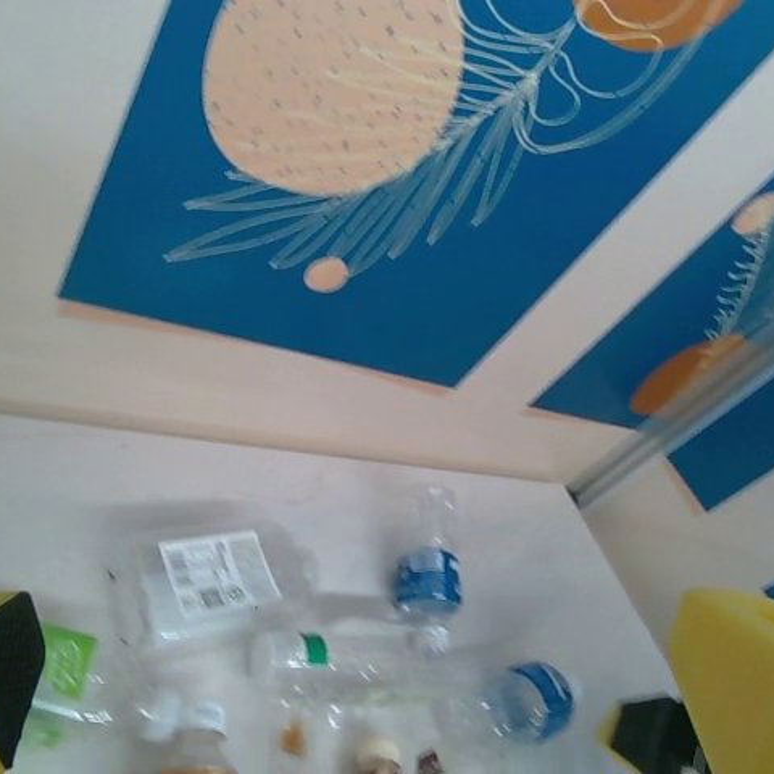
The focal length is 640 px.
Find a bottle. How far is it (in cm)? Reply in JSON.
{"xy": [429, 595], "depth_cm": 57.8}
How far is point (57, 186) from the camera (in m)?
0.402
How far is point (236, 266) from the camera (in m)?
0.490
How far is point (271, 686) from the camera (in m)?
0.465
